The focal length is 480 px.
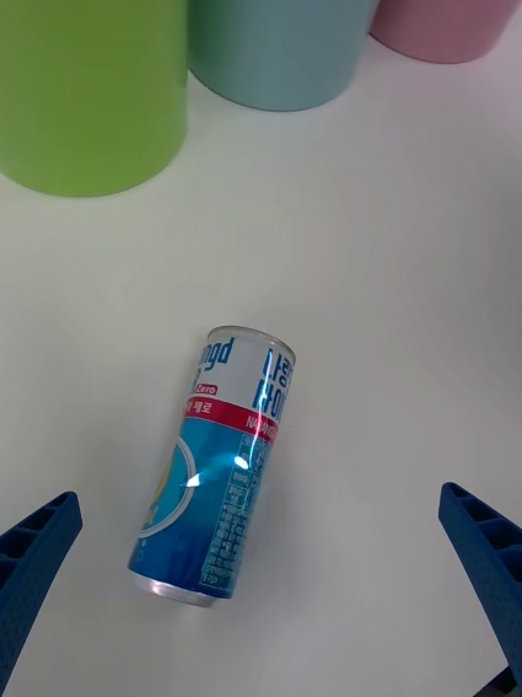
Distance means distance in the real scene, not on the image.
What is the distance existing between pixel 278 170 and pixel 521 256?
18.7 cm

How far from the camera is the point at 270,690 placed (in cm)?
23.2

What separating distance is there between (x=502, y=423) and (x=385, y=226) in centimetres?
15.5

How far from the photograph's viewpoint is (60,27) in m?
0.222

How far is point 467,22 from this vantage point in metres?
0.384

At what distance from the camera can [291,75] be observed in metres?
0.346

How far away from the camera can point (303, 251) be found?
1.081 feet

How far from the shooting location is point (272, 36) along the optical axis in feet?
1.052

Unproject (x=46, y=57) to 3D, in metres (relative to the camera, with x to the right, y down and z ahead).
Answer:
(-0.102, -0.138, 0.233)

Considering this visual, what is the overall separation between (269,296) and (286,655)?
204mm

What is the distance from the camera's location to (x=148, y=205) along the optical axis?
33.0 cm

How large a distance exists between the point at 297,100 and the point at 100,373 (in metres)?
0.250

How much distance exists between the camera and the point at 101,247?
0.314 m

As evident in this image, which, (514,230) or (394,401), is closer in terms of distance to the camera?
(394,401)

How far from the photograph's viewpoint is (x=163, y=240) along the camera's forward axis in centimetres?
32.1

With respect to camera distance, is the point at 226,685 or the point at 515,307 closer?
the point at 226,685

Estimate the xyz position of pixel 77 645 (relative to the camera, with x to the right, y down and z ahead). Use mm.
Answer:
(-89, 145, 229)

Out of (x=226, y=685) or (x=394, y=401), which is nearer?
(x=226, y=685)

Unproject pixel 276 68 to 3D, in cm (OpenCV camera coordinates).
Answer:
(1.1, -19.5, 34.1)

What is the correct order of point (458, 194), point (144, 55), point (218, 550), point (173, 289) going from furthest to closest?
point (458, 194) → point (173, 289) → point (144, 55) → point (218, 550)

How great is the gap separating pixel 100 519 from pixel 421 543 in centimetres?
17.6

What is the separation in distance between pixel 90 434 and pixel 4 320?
8.9cm

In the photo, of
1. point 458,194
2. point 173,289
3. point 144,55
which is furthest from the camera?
point 458,194
